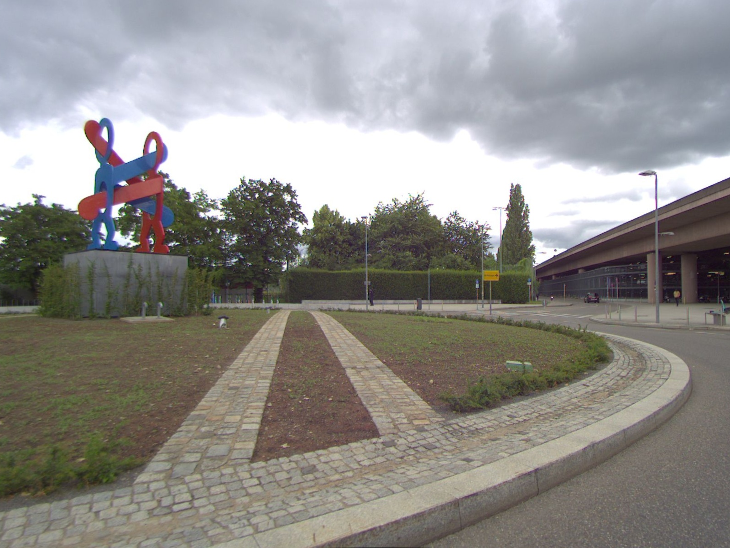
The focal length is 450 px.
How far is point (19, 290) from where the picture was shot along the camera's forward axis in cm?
5351

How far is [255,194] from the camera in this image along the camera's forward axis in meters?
52.7

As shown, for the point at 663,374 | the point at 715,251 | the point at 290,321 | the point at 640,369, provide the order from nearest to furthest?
the point at 663,374, the point at 640,369, the point at 290,321, the point at 715,251

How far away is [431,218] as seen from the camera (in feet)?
199

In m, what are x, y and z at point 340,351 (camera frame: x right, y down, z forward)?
(-0.49, 1.48, 8.97)

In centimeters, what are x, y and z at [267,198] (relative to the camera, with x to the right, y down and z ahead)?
(-1235, -919, 5764)

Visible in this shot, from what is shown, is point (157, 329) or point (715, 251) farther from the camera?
point (715, 251)

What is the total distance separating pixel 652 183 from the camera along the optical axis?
82.7 ft

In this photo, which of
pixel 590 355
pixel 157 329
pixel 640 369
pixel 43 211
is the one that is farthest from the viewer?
pixel 43 211

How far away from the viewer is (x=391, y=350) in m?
9.20

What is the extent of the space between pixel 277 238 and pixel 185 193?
1404cm

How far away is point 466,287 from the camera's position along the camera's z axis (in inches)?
2222

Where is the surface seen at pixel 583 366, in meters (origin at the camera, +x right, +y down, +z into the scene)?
(3.96, 1.60, 7.97)

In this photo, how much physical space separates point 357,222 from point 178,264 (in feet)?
174

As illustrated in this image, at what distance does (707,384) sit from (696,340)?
9.44 meters

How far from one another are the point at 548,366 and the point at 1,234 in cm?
5886

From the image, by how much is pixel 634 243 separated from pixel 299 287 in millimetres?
56873

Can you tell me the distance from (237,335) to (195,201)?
147ft

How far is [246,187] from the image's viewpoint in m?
52.3

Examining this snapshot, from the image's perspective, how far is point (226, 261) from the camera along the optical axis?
170ft

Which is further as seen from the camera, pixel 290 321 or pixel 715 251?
pixel 715 251

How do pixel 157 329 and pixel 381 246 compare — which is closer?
pixel 157 329

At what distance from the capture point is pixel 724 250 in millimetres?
73579
